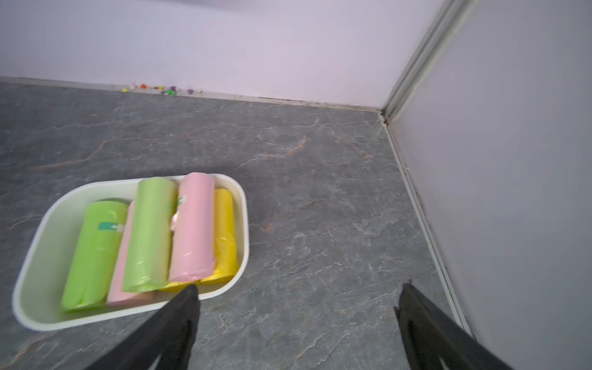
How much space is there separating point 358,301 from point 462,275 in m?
0.20

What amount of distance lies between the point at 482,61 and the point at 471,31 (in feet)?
0.20

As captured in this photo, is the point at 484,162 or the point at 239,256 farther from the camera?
the point at 484,162

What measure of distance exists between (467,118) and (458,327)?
0.48 meters

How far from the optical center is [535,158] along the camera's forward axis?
30.5 cm

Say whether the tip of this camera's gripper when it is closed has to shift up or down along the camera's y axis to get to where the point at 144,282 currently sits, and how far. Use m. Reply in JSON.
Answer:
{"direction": "down", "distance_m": 0.055}

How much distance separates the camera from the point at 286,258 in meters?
0.35

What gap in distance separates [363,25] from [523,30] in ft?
0.82

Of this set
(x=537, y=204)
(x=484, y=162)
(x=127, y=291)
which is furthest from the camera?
(x=484, y=162)

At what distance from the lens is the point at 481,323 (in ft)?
1.12

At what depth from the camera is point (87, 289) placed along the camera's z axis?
249 millimetres

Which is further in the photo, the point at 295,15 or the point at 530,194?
the point at 295,15

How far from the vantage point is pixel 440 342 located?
64mm

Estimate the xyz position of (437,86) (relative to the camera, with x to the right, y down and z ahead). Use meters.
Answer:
(0.319, -0.199, 0.468)

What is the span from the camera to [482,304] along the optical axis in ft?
1.12

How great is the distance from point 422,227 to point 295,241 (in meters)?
0.28

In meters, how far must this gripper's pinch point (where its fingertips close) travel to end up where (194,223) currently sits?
0.22

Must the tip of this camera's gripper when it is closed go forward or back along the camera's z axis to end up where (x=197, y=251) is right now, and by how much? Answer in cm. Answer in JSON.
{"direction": "forward", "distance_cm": 15.8}

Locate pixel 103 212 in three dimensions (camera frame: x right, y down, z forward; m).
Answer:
(-0.275, 0.042, 0.295)

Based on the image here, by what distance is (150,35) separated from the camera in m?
0.41

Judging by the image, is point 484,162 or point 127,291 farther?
point 484,162

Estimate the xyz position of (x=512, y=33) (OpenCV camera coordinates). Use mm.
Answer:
(360, -229, 344)

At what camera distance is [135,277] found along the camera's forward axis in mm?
232

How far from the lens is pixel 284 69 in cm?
46.6

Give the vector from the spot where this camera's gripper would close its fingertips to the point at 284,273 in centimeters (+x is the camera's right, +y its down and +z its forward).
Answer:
(-2.0, 9.1, 24.7)

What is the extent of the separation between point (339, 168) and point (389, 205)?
0.13 meters

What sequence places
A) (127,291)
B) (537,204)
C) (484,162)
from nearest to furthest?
(127,291), (537,204), (484,162)
